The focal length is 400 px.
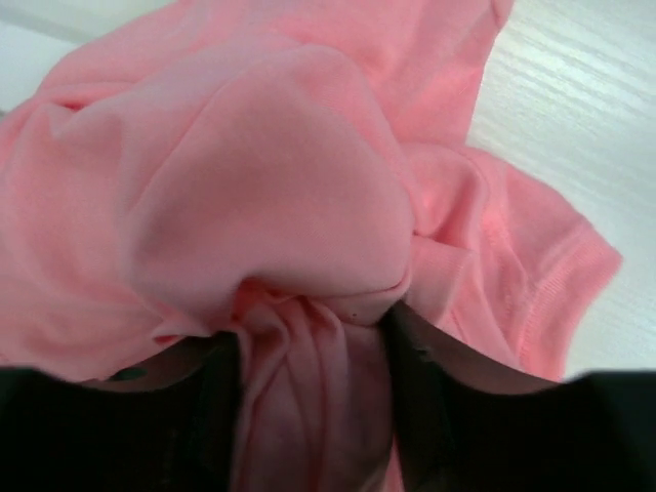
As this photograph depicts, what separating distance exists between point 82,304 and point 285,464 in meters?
0.076

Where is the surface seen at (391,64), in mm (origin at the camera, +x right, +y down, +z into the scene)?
(19, -59, 125)

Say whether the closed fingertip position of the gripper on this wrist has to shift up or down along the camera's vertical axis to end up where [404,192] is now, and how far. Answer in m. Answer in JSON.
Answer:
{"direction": "up", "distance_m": 0.036}

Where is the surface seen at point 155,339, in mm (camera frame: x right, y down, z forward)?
(-52, 27, 119)

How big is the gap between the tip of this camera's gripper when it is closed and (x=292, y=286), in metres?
0.042

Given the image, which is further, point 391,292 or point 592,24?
point 592,24

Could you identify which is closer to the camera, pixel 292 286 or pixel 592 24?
pixel 292 286

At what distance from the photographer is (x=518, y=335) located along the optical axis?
0.442ft

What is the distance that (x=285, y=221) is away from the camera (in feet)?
0.350

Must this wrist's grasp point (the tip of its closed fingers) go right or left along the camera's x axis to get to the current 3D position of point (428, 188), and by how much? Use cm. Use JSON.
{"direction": "right", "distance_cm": 3.4}

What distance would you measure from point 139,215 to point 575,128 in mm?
149

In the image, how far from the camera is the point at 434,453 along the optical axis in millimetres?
73

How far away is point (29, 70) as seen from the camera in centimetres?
13.0

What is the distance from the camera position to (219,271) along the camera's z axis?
4.10 inches

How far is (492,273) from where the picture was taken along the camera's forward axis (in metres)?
0.135

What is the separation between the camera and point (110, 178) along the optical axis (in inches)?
4.54

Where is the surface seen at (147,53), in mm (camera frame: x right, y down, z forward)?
(-56, -60, 122)

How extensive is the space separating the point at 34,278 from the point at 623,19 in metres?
0.212

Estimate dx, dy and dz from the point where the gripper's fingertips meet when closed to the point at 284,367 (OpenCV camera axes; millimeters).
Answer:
(-11, 14, -37)

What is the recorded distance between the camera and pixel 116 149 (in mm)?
113

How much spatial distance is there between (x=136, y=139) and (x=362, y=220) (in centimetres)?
6.5

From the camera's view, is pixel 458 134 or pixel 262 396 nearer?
pixel 262 396

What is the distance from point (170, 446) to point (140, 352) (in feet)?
0.236

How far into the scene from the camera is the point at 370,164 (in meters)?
0.111

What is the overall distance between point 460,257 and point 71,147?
4.82 inches
